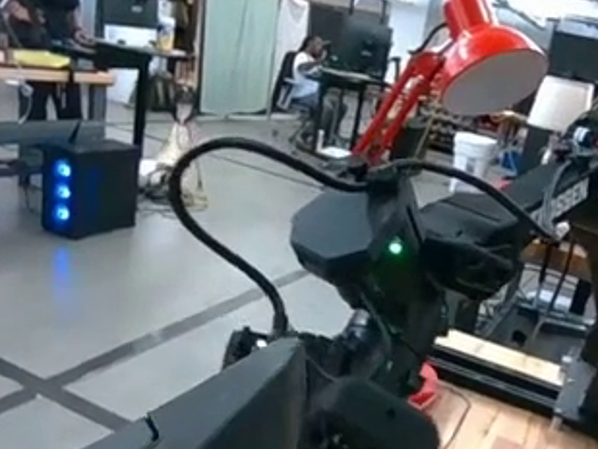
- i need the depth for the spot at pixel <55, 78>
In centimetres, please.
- That's 364.9 centimetres.
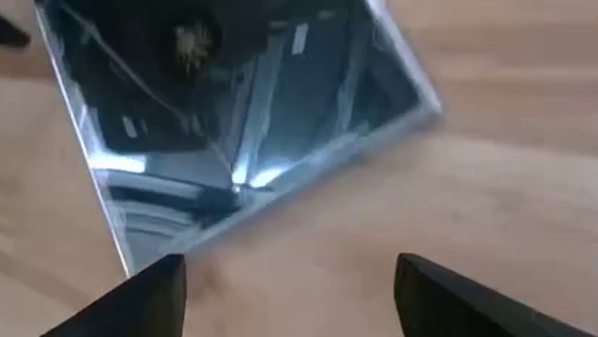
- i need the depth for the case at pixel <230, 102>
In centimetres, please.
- That's 16.6 centimetres.
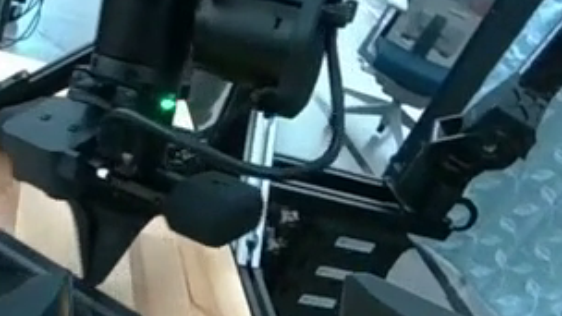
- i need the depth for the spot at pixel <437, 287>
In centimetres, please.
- That's 242.4 centimetres.
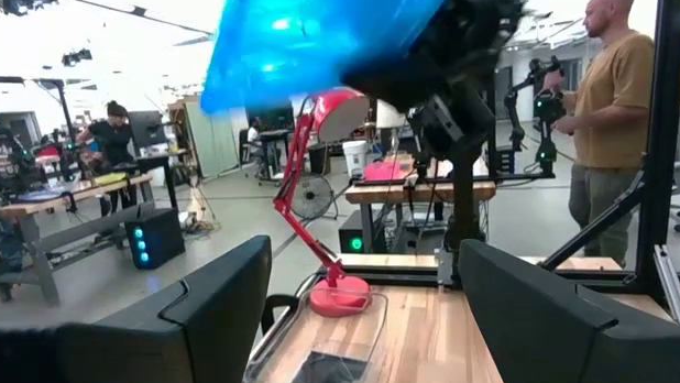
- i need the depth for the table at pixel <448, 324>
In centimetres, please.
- That's 71.8 centimetres.
